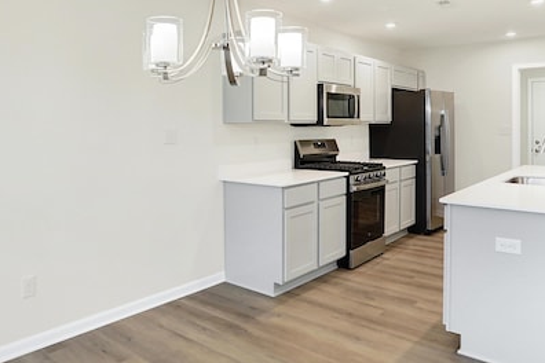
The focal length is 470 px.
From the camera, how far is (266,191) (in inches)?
150

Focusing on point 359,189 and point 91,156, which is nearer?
point 91,156

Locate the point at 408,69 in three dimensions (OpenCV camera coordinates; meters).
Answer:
(1.85, -1.55, 6.54)

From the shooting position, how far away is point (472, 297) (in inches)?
113

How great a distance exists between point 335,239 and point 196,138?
1.57 m

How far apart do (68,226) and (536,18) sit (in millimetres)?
5118

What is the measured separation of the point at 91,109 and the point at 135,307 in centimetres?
147

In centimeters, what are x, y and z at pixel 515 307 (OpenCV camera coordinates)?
(130, 67, 275)

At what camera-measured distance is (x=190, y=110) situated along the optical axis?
375 cm

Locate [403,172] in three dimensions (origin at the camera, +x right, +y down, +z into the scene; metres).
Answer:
(1.54, -0.12, 5.76)

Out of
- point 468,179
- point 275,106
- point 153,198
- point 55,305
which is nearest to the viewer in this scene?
point 55,305

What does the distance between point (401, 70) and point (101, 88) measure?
444 cm

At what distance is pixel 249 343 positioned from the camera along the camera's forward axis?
302 cm

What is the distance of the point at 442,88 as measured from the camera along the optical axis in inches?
275

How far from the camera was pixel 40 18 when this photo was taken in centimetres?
272

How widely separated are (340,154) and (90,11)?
3562 mm

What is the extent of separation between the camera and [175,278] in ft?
12.3

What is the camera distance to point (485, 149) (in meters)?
6.74

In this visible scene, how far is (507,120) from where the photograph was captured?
21.4 ft

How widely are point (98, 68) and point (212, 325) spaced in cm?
192

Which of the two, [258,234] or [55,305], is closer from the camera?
[55,305]

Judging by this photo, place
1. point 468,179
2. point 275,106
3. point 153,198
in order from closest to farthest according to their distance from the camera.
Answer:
point 153,198, point 275,106, point 468,179

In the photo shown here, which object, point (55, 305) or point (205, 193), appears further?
point (205, 193)
